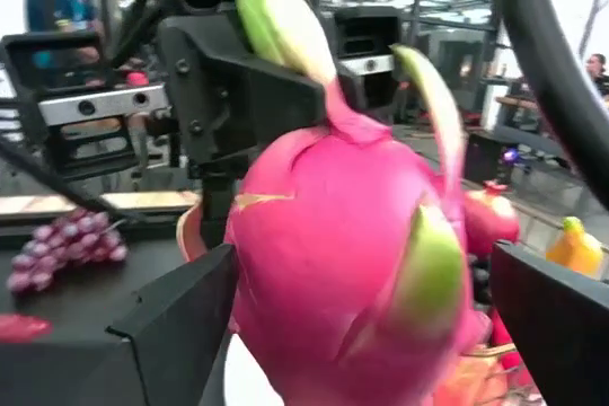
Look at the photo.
How do I get my jaws over to the pink dragon fruit? Need all three directions. Measure in centimeters.
-> Left: 1 cm, then down: 1 cm, then back: 2 cm.
